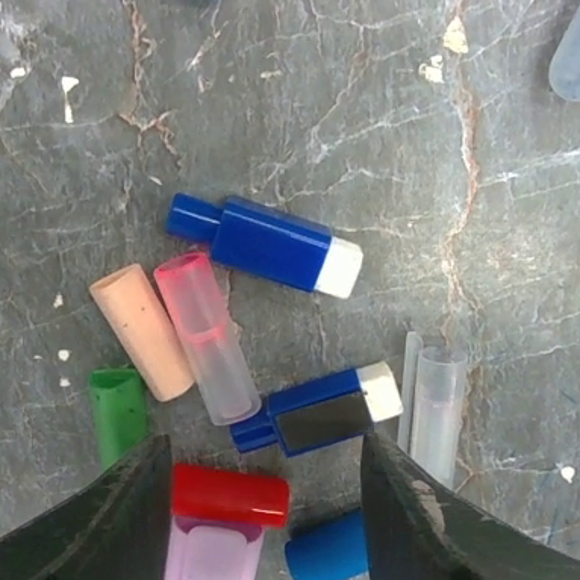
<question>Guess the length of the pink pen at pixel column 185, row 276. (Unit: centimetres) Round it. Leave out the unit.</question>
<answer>4</answer>
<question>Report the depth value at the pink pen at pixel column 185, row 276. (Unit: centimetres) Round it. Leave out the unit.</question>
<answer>14</answer>
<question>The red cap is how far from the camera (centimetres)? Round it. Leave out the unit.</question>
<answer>16</answer>
